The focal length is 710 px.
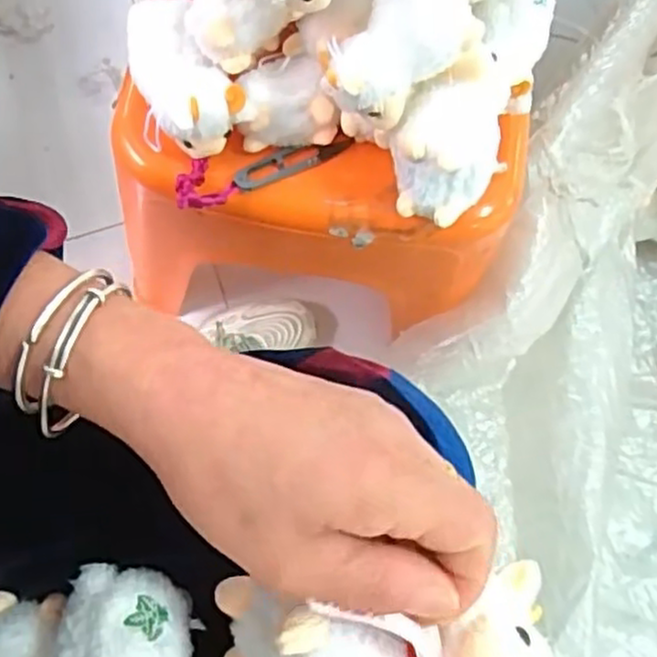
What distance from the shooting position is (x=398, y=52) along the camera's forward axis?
0.42 m

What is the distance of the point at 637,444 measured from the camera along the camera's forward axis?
83.8 centimetres

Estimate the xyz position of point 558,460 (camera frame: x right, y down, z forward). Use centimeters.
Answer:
(19.4, 10.7, 67.3)

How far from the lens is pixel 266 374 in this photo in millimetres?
274

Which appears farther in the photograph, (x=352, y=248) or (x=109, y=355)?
(x=352, y=248)

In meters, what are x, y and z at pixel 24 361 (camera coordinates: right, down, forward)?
(-0.117, 0.012, 0.266)

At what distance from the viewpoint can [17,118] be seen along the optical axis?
90.3cm

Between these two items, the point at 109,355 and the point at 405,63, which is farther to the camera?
the point at 405,63

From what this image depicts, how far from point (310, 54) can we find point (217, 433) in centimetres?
32.9

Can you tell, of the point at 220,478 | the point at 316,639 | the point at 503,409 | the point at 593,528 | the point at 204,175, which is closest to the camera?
the point at 220,478

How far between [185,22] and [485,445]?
465mm

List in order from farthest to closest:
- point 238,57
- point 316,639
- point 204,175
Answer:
point 204,175 → point 238,57 → point 316,639

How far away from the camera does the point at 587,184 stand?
66.2 cm

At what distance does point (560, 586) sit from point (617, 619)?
0.21 meters

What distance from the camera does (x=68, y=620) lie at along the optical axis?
1.086ft

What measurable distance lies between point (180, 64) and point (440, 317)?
33.5 cm

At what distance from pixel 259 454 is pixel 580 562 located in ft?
1.52

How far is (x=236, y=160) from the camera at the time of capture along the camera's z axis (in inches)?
20.65

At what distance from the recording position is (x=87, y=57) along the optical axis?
878 millimetres

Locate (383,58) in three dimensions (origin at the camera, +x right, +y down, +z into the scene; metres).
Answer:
(0.034, -0.169, 0.428)

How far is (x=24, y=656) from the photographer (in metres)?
0.34

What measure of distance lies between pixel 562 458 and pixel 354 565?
0.46 meters

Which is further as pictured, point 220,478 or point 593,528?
point 593,528
